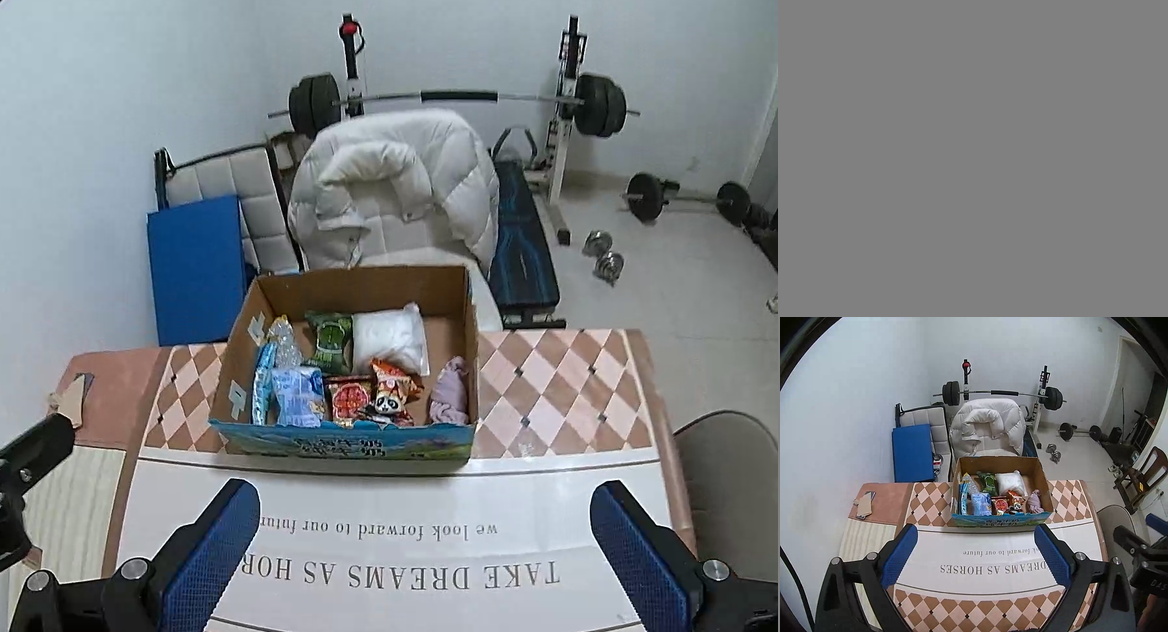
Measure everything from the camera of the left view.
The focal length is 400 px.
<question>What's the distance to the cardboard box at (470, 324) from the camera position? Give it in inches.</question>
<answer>Somewhere near 21.2in.</answer>
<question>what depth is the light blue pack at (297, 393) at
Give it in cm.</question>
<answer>About 52.8cm.</answer>
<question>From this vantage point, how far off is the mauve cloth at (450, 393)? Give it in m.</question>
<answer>About 0.514m.</answer>
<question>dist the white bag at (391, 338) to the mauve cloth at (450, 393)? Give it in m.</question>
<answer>~0.117m</answer>
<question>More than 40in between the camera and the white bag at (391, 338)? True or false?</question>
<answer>False</answer>
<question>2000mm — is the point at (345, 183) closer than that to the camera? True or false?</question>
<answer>True</answer>
